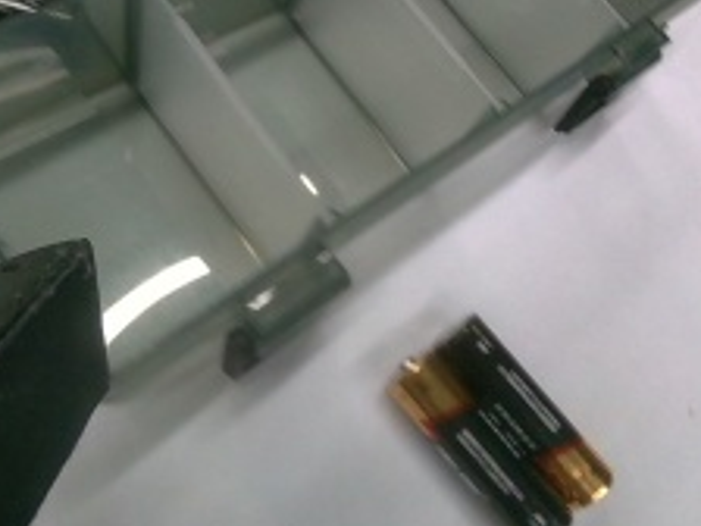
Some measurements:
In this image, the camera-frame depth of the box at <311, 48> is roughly 0.18 metres.
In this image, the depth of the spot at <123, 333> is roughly 0.15 metres.
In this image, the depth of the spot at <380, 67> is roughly 0.17 metres.
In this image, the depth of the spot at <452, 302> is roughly 0.18 metres.
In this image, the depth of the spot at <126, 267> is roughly 0.15 metres.
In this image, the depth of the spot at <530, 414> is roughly 0.16 metres.
